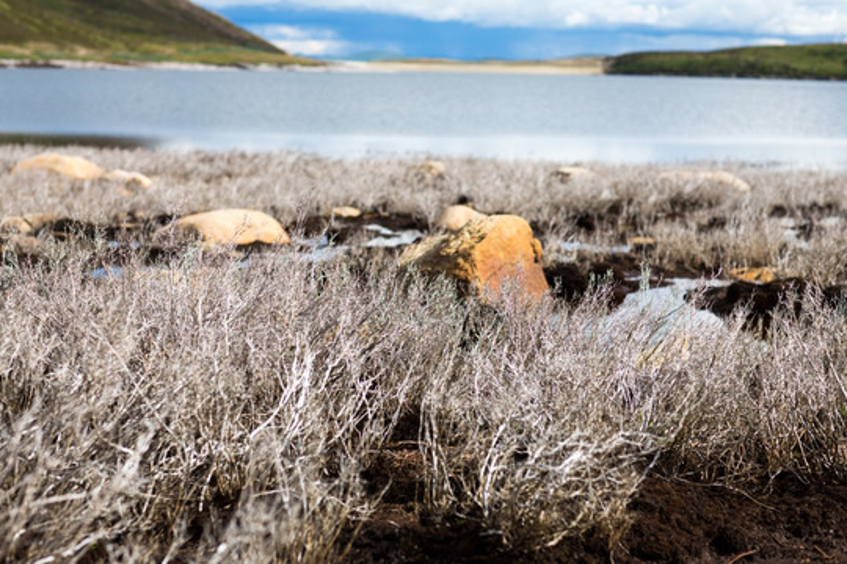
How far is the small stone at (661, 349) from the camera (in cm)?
368.5
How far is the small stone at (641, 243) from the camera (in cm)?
896.1
